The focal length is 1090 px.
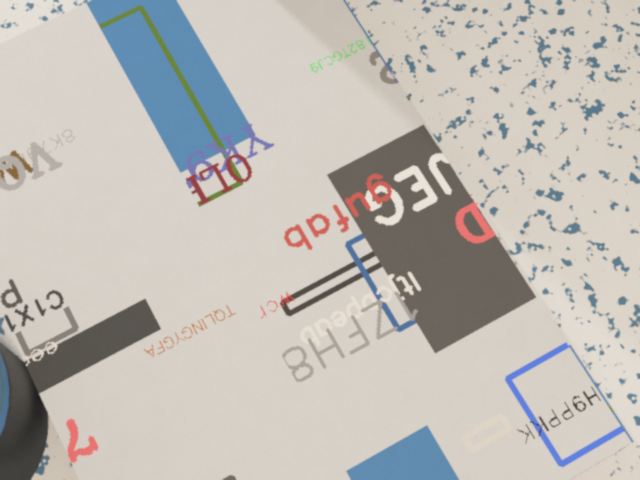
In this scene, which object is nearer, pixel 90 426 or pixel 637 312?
pixel 90 426

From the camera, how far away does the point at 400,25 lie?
38.7 cm

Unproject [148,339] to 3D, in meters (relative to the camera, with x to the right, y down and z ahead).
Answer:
(-0.053, 0.031, 0.334)

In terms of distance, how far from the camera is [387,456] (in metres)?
0.321

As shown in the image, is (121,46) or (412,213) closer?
(412,213)

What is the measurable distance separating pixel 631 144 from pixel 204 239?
0.486ft

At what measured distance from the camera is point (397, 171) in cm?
35.2

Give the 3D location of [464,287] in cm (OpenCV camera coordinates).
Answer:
(4.5, 1.5, 33.8)

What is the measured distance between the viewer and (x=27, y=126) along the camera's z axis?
360 mm

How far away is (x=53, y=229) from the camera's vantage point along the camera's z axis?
0.348 meters

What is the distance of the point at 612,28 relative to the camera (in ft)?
1.262

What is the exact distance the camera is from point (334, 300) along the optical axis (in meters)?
0.337

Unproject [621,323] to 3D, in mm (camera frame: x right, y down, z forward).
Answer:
(97, 27, 348)

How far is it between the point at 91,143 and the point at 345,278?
0.096 m

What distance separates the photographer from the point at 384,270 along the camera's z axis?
34.0cm

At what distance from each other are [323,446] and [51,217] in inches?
4.49

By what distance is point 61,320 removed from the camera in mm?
337

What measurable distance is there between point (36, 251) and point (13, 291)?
1.5 cm

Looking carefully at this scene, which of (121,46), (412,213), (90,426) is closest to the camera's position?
(90,426)

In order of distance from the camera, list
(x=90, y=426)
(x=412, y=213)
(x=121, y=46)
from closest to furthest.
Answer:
(x=90, y=426) → (x=412, y=213) → (x=121, y=46)

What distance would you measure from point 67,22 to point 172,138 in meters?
0.059

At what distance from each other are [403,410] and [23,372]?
0.115 m
